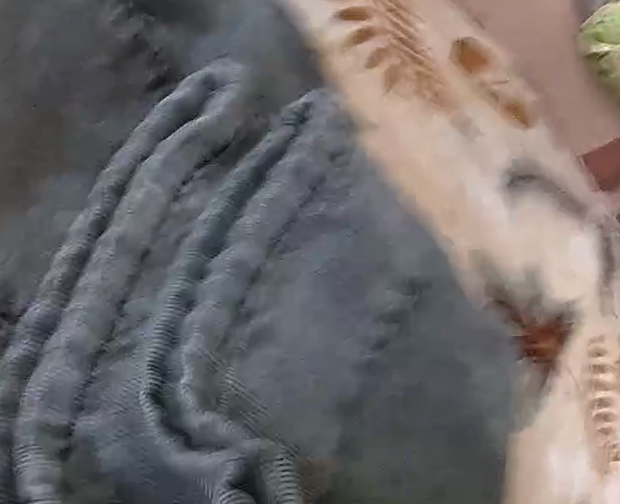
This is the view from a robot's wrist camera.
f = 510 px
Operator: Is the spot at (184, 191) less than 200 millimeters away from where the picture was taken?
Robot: yes
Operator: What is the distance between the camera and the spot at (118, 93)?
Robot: 146 millimeters
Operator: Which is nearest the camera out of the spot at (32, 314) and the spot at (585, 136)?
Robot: the spot at (32, 314)
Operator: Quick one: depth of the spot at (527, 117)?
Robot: 521 millimeters
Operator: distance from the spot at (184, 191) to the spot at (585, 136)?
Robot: 695 millimeters
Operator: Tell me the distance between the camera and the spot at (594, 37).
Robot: 513 millimeters
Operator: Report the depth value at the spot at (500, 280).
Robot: 323 millimeters
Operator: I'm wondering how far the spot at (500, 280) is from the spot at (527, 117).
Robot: 288 millimeters
